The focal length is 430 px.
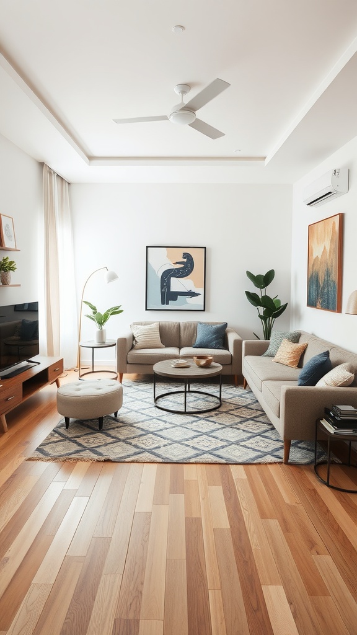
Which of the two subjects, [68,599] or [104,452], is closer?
[68,599]

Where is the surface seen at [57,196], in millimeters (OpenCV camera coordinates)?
(-1676, -1676, 5891)

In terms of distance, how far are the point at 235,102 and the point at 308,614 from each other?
368cm

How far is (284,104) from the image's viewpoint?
3744 mm

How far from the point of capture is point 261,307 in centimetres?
644

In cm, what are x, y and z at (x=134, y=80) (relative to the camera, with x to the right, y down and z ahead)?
(-35, -185, 334)

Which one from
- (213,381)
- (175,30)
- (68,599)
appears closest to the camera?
(68,599)

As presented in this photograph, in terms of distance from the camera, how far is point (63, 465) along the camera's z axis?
3.11 m

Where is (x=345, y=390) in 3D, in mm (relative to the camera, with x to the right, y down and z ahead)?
(1198, 527, 3055)

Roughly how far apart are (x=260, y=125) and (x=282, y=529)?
365 centimetres

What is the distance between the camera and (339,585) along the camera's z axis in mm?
1884

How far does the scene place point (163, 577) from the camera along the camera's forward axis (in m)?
1.93

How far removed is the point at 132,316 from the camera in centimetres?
652

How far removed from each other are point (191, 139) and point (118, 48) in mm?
1892

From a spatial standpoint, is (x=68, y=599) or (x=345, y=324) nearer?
(x=68, y=599)

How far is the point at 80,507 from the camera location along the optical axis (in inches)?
99.3

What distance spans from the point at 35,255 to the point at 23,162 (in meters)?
1.14

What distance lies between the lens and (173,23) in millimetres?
2607

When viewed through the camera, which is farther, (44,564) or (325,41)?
(325,41)

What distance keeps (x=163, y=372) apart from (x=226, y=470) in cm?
141

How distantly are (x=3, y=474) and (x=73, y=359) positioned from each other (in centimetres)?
354

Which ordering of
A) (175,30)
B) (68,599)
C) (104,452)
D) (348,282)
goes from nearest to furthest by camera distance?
(68,599)
(175,30)
(104,452)
(348,282)

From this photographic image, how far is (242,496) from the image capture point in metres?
2.69
